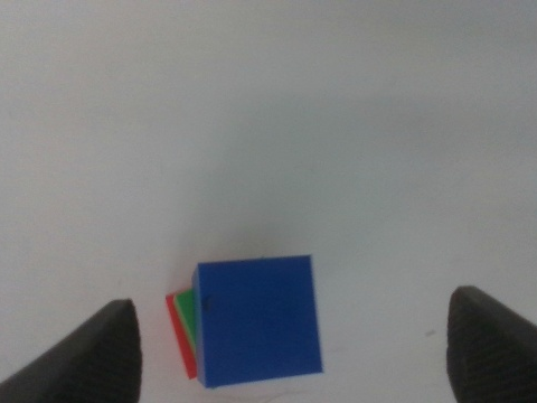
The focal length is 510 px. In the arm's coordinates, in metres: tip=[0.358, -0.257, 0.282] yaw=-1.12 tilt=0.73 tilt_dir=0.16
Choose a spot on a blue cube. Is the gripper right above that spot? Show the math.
Blue cube: pixel (260, 319)
Where the gripper would land: (242, 345)
Error right in the image ≈ 0.007 m
Error up in the image ≈ 0.010 m
Image right, in the arm's axes = (cos(yaw), sin(yaw)) = (cos(-1.12), sin(-1.12)) = (0.436, -0.900)
Image up, in the arm's axes = (-sin(yaw), cos(yaw)) = (0.900, 0.436)
Move = error right × image right + error up × image up = 0.007 × (0.436, -0.900) + 0.010 × (0.900, 0.436) = (0.012, -0.002) m
Goal = tip + move = (0.358, -0.257) + (0.012, -0.002) = (0.370, -0.259) m
Length of the move = √(0.012² + (-0.002)²) = 0.012 m
Lined up (within 0.02 m)? 0.012 < 0.02, so yes
